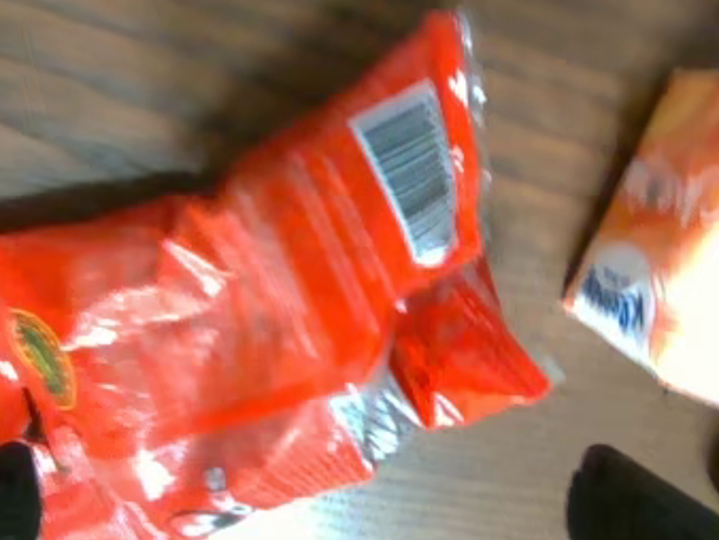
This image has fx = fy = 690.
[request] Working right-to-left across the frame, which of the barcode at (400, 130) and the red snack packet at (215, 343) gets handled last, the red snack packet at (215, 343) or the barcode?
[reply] the red snack packet
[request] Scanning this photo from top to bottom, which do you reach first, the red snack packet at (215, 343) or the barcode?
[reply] the barcode
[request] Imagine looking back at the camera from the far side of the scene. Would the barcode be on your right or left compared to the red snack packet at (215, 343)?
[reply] left
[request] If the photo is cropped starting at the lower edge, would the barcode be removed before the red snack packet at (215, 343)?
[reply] no
